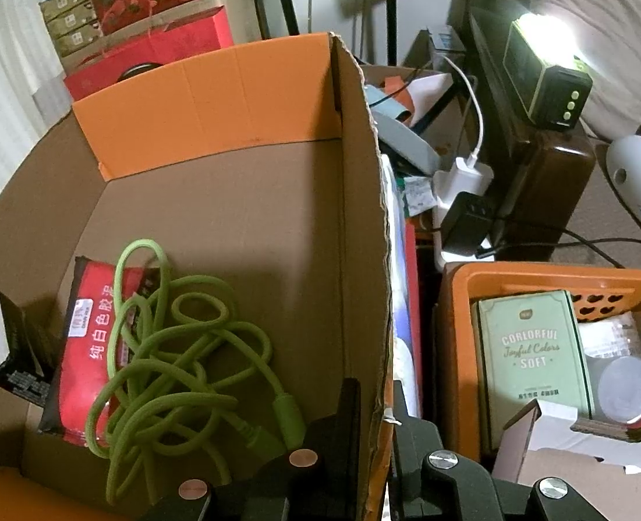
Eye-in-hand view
Q1. How far off is the lamp at pixel (546, 67) from whoever took this picture?
A1. 26.5 centimeters.

Q2. Please tell me the depth of the green tin at pixel (535, 358) as seen from the camera.
A2. 22.1 centimeters.

Q3. What is the distance between the camera and the red packet at pixel (87, 340)?
A3. 15.4 centimeters.

Q4. Is the point at (128, 163) less than 13 centimeters from the camera?
A4. No.

Q5. Estimate the camera's range to the white carton at pixel (628, 451).
A5. 13.6 centimeters.

